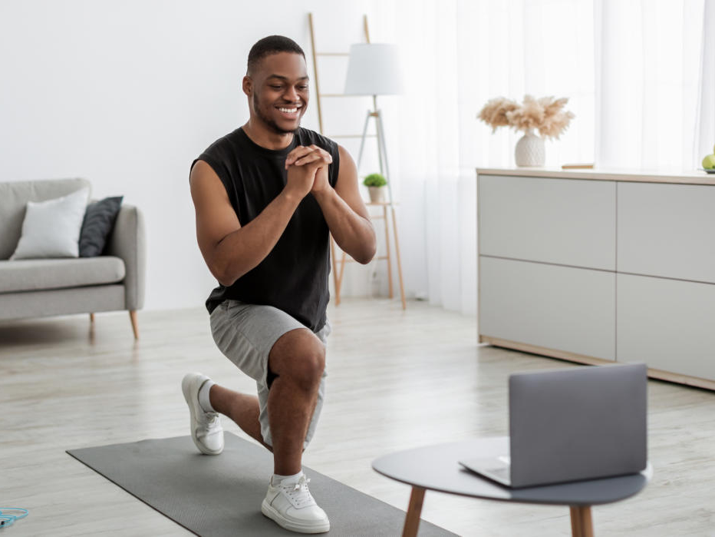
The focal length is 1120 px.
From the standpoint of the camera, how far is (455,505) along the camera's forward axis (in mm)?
3063

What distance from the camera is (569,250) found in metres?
4.96

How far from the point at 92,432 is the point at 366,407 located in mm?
1020

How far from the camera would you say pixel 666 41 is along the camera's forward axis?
517 cm

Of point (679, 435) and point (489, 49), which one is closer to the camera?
point (679, 435)

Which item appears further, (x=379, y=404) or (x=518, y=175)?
(x=518, y=175)

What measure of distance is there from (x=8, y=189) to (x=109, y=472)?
3069 millimetres

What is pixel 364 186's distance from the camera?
719 cm

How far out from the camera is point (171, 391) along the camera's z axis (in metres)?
4.55

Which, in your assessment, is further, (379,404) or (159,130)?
(159,130)

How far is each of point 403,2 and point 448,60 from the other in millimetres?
610

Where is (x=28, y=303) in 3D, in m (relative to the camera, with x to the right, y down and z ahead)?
(-1.64, 0.17, 5.53)

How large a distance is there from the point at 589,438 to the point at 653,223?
111 inches

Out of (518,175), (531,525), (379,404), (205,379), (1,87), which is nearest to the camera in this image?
(531,525)

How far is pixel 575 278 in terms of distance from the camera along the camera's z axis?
4948mm

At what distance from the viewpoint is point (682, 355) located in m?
4.51

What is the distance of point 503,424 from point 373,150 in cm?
372

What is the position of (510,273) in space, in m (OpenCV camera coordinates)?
(0.72, 0.03, 5.29)

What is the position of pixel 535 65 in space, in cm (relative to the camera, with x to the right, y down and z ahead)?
(94, -107, 596)

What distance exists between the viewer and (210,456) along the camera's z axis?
3.57m

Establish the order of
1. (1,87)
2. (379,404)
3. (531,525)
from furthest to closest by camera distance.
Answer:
(1,87) → (379,404) → (531,525)

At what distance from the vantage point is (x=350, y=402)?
4.33 m

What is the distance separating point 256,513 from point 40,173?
13.1ft
